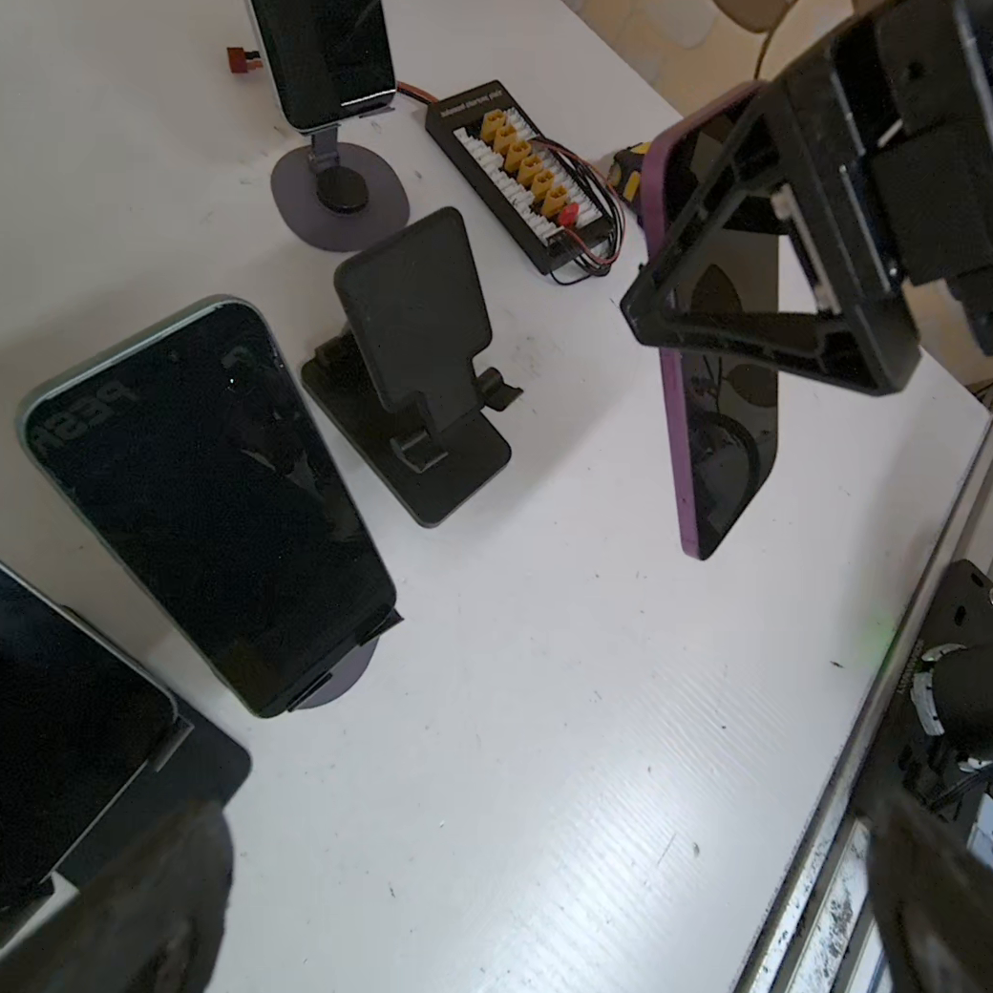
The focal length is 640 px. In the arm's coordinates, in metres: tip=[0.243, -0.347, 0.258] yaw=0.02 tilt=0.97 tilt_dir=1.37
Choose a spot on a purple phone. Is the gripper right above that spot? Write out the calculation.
Purple phone: at (716, 392)
Where the gripper would land: (387, 823)
Error right in the picture ≈ 0.084 m
Error up in the picture ≈ 0.126 m
Picture right, in the arm's axes = (cos(yaw), sin(yaw)) = (cos(0.02), sin(0.02)) = (1.000, 0.020)
Picture up, in the arm's axes = (-sin(yaw), cos(yaw)) = (-0.020, 1.000)
Move = error right × picture right + error up × picture up = 0.084 × (1.000, 0.020) + 0.126 × (-0.020, 1.000) = (0.081, 0.128) m
Target = tip + move = (0.243, -0.347) + (0.081, 0.128) = (0.324, -0.219) m
Distance to move = √(0.081² + 0.128²) = 0.151 m
Lined up (within 0.02 m)? 0.151 ≥ 0.02, so no
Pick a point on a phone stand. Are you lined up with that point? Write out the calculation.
Phone stand: at (391, 381)
Where the gripper would land: (387, 823)
Error right in the picture ≈ -0.024 m
Error up in the picture ≈ 0.167 m
Picture right, in the arm's axes = (cos(yaw), sin(yaw)) = (cos(0.02), sin(0.02)) = (1.000, 0.020)
Picture up, in the arm's axes = (-sin(yaw), cos(yaw)) = (-0.020, 1.000)
Move = error right × picture right + error up × picture up = -0.024 × (1.000, 0.020) + 0.167 × (-0.020, 1.000) = (-0.027, 0.167) m
Target = tip + move = (0.243, -0.347) + (-0.027, 0.167) = (0.216, -0.180) m
Distance to move = √((-0.027)² + 0.167²) = 0.169 m
Lined up (within 0.02 m)? 0.169 ≥ 0.02, so no
